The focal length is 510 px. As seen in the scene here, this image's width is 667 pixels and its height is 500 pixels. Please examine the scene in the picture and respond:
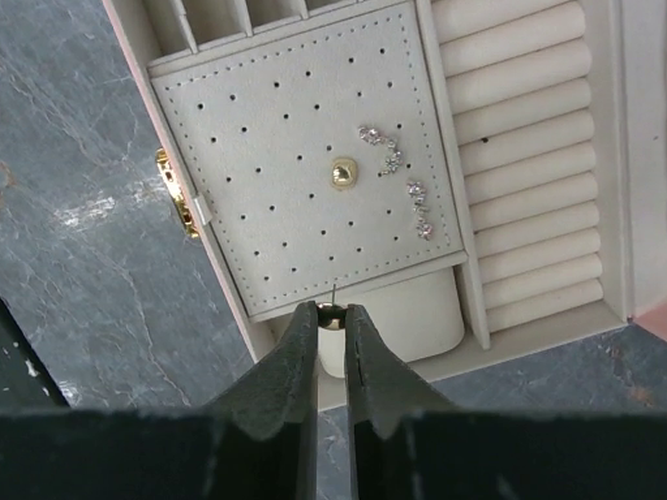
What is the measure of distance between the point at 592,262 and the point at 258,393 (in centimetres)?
19.8

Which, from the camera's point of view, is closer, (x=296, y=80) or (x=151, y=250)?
(x=296, y=80)

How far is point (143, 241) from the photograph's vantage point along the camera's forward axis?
0.286 meters

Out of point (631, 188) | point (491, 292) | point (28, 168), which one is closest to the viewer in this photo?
point (631, 188)

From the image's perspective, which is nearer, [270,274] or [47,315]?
[270,274]

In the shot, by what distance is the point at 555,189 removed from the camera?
21.7 cm

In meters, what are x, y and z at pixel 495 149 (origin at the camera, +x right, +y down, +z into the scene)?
(0.067, -0.042, 0.209)

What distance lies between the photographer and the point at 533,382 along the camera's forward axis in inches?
13.60

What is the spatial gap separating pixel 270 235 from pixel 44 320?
181 millimetres

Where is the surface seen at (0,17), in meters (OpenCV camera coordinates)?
(-0.155, -0.109, 0.236)

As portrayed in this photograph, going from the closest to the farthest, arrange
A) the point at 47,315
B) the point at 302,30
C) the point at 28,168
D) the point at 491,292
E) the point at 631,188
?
the point at 302,30
the point at 631,188
the point at 491,292
the point at 28,168
the point at 47,315

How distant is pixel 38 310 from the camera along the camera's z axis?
0.979 ft

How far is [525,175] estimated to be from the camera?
213 millimetres

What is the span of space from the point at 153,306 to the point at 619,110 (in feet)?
0.848

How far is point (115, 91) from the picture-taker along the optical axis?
253 millimetres

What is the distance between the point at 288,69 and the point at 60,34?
0.134 metres

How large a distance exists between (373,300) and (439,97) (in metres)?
0.089

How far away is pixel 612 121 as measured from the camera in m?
0.196

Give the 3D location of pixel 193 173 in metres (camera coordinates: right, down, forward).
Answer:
(-0.052, -0.029, 0.191)

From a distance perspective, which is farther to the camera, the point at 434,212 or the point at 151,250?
the point at 151,250

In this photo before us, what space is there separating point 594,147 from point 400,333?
4.51 inches

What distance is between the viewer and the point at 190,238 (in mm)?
287

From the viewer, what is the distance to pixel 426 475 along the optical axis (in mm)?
35
